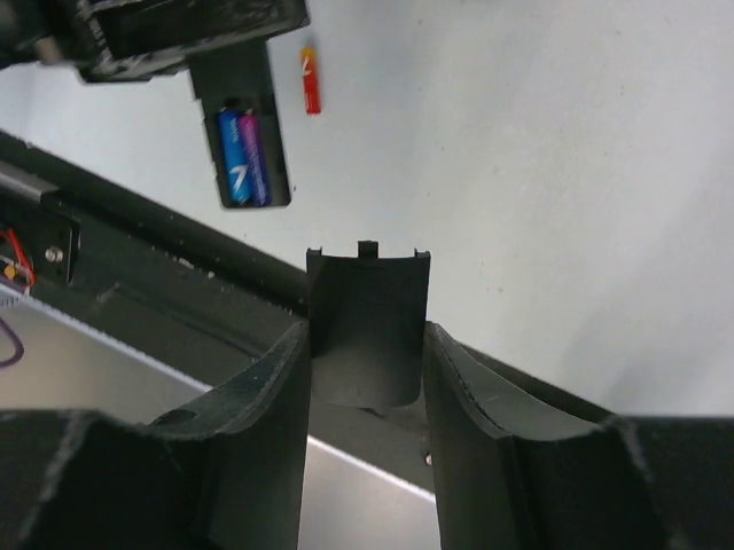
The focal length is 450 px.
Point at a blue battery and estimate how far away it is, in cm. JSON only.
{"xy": [233, 146], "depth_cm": 21.8}
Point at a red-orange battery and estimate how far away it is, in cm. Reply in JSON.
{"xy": [312, 94], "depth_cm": 31.1}
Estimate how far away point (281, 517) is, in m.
0.087
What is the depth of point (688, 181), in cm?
28.6
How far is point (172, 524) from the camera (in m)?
0.048
